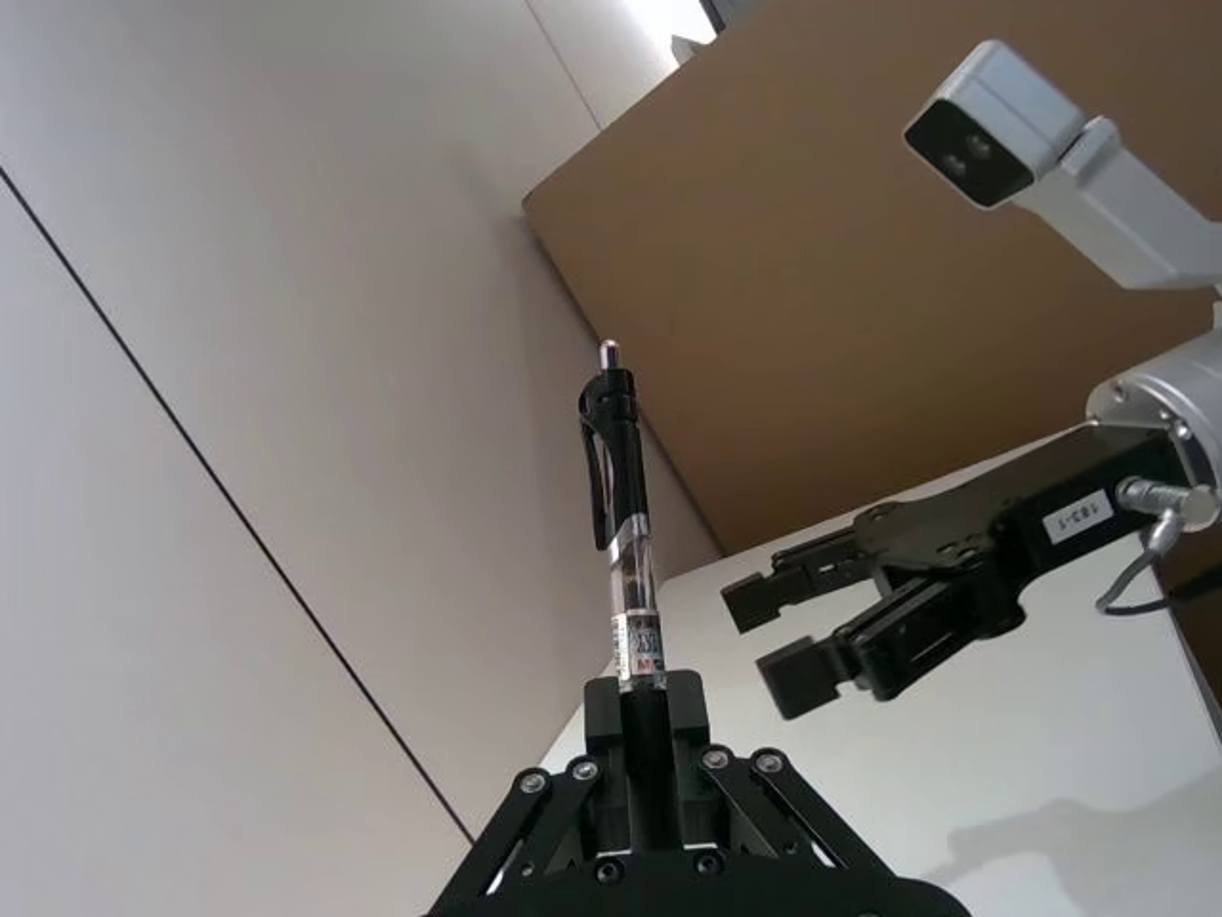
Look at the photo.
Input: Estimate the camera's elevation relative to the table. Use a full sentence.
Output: The lens's height over the table is 0.312 m.
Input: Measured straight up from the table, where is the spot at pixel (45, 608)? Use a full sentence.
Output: Measured up from the table, the spot at pixel (45, 608) is at 0.306 m.
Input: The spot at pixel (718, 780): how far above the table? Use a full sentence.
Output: The spot at pixel (718, 780) is 0.236 m above the table.
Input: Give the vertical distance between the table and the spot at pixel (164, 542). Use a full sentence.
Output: The spot at pixel (164, 542) is 0.311 m above the table.
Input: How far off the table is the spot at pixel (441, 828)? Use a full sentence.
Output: Measured up from the table, the spot at pixel (441, 828) is at 0.020 m.
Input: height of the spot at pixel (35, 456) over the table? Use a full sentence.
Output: Measured up from the table, the spot at pixel (35, 456) is at 0.394 m.
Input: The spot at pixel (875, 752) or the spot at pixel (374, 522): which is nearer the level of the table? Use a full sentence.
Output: The one that's lower is the spot at pixel (875, 752).
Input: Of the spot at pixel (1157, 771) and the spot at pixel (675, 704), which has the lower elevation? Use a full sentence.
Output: Of the spot at pixel (1157, 771) and the spot at pixel (675, 704), the spot at pixel (1157, 771) is lower.
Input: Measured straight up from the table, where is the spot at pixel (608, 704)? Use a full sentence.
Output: Relative to the table, the height of the spot at pixel (608, 704) is 0.248 m.
